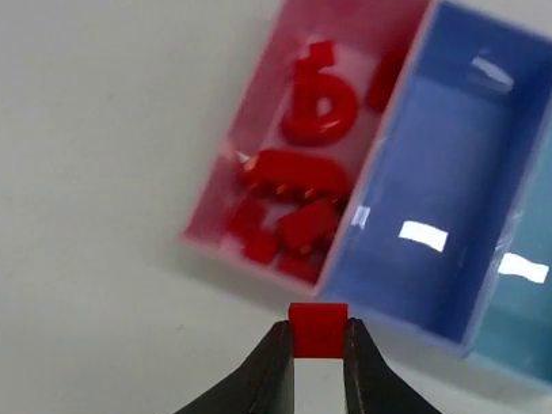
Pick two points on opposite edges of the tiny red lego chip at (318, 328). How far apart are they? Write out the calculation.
Actual size ≈ 1.5 cm
Edge pixels: (318, 303), (318, 357)
Apparent size = 357 - 303 = 54 px
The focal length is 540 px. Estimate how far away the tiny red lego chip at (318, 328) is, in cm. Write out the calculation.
Depth = focal length * actual size / apparent size = 540 * 1.5 / 54 = 15.0 cm
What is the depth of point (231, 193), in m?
0.299
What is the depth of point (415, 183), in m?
0.331
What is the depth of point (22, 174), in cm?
33.3
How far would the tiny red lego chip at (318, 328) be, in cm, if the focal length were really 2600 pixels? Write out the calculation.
Depth = focal length * actual size / apparent size = 2600 * 1.5 / 54 = 72.2 cm
